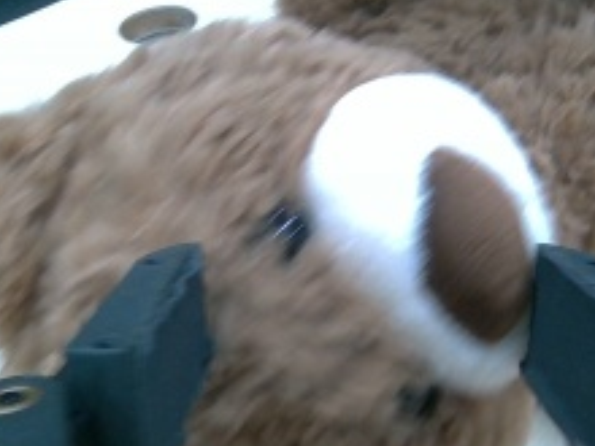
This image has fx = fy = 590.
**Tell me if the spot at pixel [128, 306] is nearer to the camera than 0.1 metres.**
Yep.

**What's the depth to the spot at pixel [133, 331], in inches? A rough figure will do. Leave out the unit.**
3

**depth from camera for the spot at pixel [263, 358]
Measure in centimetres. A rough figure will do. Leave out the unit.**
9

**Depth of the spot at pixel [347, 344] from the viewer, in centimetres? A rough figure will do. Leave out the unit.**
9

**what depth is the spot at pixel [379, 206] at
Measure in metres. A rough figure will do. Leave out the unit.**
0.09

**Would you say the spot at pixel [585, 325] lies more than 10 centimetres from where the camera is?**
Nope.

